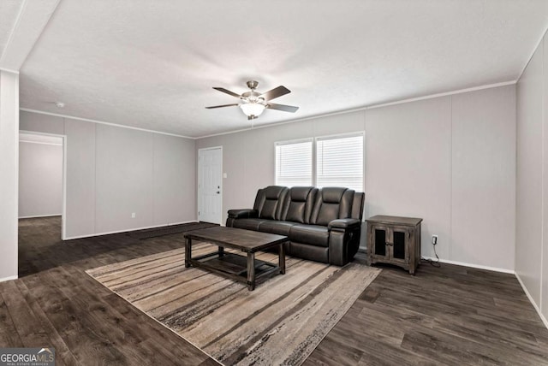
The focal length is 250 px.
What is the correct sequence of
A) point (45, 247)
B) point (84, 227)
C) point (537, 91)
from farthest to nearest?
point (84, 227)
point (45, 247)
point (537, 91)

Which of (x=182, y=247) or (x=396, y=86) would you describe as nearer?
(x=396, y=86)

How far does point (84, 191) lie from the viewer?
545cm

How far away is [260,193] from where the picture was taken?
17.5 feet

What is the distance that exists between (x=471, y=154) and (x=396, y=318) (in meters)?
2.68

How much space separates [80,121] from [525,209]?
7.48 m

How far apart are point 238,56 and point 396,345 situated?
293cm

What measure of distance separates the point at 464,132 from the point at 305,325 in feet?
11.3

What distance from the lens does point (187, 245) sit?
3488 millimetres

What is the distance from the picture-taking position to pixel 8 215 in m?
3.05

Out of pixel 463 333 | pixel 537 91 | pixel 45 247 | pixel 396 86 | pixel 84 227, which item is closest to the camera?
pixel 463 333

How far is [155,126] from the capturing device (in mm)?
6016

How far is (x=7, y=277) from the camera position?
9.96 feet

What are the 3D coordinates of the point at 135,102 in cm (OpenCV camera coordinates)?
(-230, -134, 423)

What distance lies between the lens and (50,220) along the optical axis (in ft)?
25.5

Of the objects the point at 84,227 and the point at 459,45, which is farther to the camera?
the point at 84,227

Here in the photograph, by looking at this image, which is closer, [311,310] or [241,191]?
[311,310]

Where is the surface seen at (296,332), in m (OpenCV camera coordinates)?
(0.18, 1.19, 2.03)

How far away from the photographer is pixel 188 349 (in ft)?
5.99

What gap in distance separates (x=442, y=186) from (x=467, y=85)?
1.43 metres

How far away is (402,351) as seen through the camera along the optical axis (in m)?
1.80

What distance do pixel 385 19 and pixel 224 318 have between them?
2.85 m

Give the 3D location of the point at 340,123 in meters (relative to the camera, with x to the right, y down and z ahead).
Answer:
(1.26, -1.13, 4.82)
